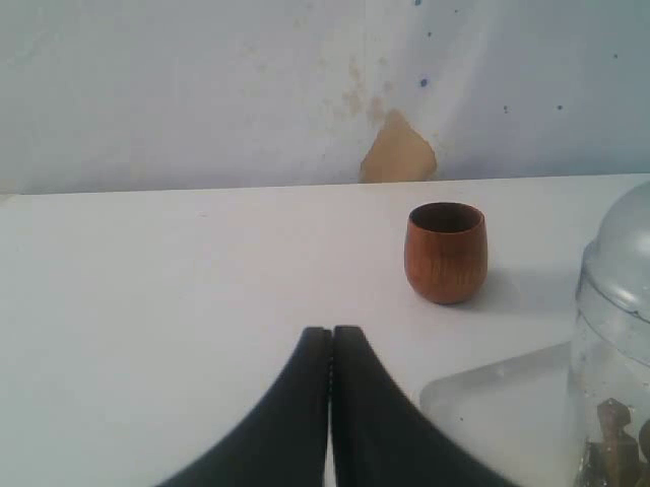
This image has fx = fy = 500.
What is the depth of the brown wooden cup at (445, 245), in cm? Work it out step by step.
Real size ~ 9.1 cm
Opposite edges: (445, 202), (445, 303)
Size in pixels = 303 - 202 = 101 px
Depth = focal length * real size / size in pixels = 500 * 9.1 / 101 = 45.0 cm
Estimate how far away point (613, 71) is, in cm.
61.9
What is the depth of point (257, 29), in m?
0.610
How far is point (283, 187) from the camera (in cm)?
72.2
